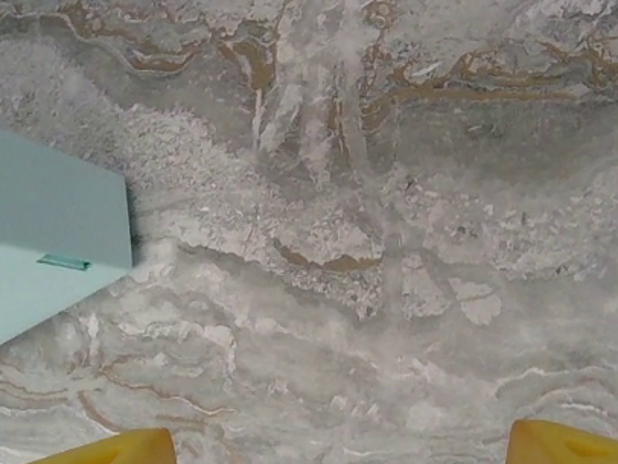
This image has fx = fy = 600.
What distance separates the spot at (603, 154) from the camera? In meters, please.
0.165 meters
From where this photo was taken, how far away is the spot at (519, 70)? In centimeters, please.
17.8 centimeters
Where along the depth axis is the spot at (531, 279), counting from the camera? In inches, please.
6.7 inches
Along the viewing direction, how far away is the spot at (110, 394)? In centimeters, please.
23.2 centimeters
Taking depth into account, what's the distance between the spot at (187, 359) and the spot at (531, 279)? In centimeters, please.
12.3 centimeters
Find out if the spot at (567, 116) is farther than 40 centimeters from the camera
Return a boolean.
false
